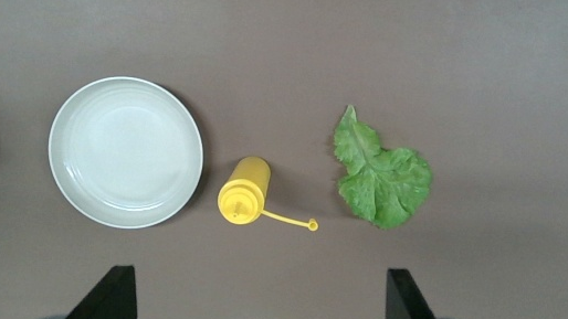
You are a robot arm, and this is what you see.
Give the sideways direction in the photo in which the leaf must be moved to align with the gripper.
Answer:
left
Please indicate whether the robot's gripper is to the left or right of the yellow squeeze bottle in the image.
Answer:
right
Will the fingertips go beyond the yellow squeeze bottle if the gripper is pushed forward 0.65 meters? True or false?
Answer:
true
